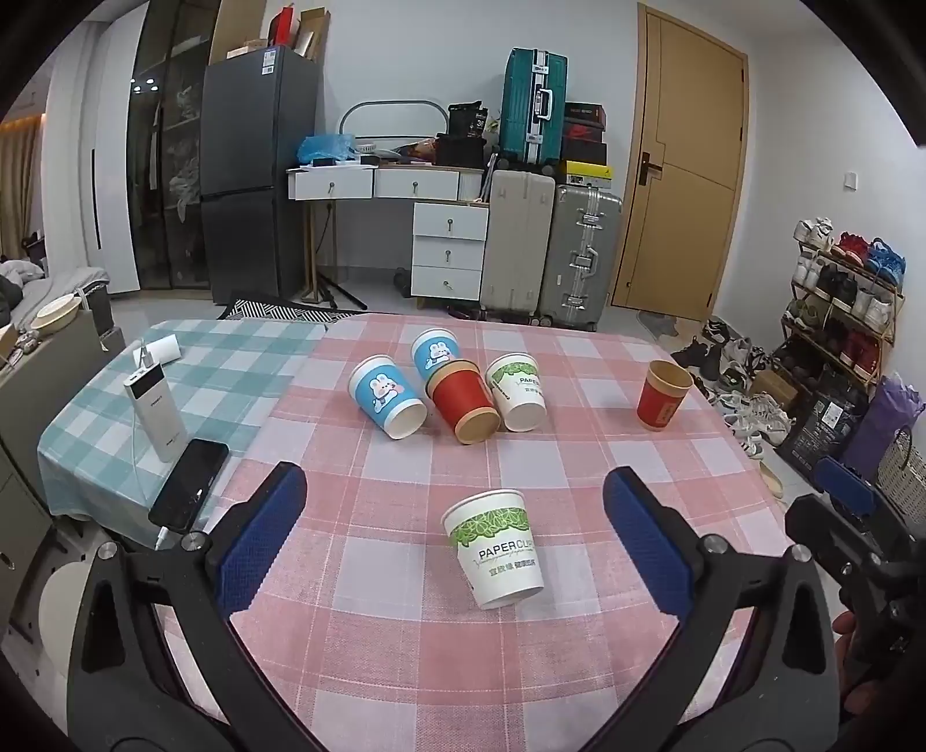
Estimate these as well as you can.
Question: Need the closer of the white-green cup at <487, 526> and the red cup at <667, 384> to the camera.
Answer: the white-green cup

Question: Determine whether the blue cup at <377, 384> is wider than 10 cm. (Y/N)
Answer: N

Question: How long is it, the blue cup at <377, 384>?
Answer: 10.8 cm

